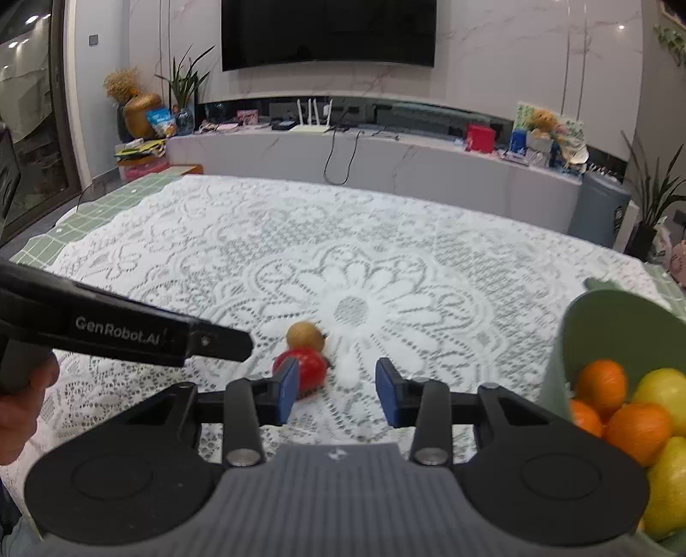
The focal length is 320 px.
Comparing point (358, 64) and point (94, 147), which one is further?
point (94, 147)

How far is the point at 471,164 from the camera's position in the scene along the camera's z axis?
1.312 m

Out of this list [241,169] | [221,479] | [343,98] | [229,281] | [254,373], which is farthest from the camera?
[241,169]

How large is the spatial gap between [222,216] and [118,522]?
1.460 ft

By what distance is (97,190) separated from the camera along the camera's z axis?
3.962 feet

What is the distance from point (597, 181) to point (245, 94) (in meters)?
1.976

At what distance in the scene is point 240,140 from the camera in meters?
1.613

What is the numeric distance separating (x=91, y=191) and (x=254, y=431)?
5.680 ft

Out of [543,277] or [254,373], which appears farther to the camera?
[543,277]

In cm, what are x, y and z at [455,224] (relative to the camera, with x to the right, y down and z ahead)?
(16.4, -9.1, 42.4)

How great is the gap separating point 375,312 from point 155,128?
2.282 meters

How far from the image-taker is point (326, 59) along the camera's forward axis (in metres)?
1.367

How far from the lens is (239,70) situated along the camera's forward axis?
1586mm

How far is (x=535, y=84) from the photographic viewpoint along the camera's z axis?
3.780 feet

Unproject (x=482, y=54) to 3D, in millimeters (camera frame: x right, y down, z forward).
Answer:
(721, -1175, 1165)

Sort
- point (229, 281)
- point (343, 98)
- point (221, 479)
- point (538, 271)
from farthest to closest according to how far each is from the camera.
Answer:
1. point (343, 98)
2. point (538, 271)
3. point (229, 281)
4. point (221, 479)

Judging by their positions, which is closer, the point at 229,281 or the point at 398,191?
the point at 229,281

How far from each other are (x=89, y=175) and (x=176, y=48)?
4.135 ft

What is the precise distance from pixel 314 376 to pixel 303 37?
5.867 feet

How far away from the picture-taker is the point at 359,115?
5.212 ft

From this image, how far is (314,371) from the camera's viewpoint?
198 millimetres

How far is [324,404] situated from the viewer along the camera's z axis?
0.659 feet

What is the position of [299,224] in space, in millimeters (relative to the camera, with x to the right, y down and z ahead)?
(-49, -83, 408)
